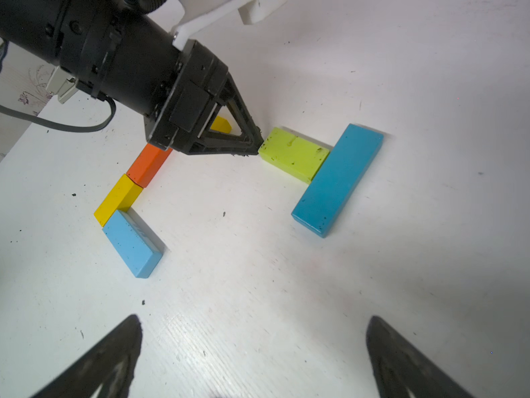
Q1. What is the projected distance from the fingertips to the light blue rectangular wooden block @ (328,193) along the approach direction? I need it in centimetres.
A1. Approx. 10.0 centimetres

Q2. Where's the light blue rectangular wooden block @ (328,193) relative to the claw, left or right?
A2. Right

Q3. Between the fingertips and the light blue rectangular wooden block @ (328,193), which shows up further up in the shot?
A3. The light blue rectangular wooden block @ (328,193)

